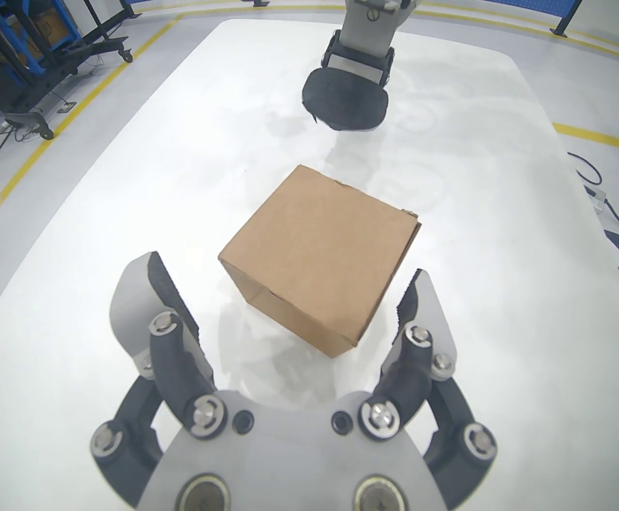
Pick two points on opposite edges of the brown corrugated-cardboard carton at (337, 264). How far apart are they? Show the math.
Real size ≈ 8.0 cm
Edges: (252, 215), (384, 292)
Size in pixels = √((384 - 252)² + (292 - 215)²) = 153 px
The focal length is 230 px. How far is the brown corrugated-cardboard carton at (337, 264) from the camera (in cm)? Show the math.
Distance from the camera = focal length × real size / size in pixels = 230 × 8.0 / 153 = 12.0 cm
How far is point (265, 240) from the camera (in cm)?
12.4
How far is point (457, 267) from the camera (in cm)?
20.2
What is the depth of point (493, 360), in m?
0.17
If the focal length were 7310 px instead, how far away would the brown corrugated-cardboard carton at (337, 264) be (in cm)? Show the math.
Distance from the camera = focal length × real size / size in pixels = 7310 × 8.0 / 153 = 382.2 cm
